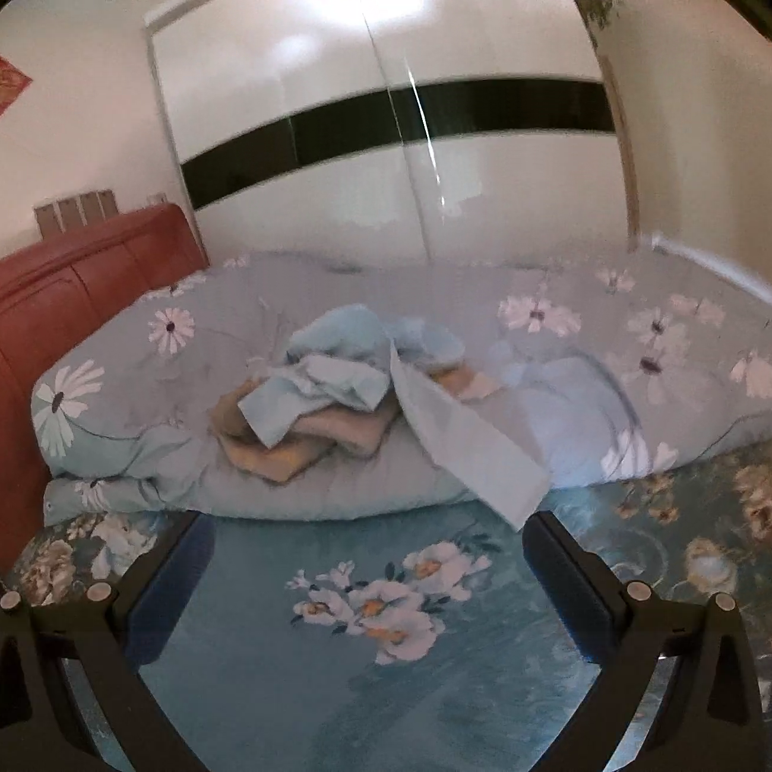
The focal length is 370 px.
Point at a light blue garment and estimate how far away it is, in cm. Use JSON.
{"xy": [337, 360], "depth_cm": 51.2}
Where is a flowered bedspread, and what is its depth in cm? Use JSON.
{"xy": [396, 642], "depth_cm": 31.4}
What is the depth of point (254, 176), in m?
1.248
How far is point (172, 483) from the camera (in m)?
0.513
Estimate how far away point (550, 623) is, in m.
0.283
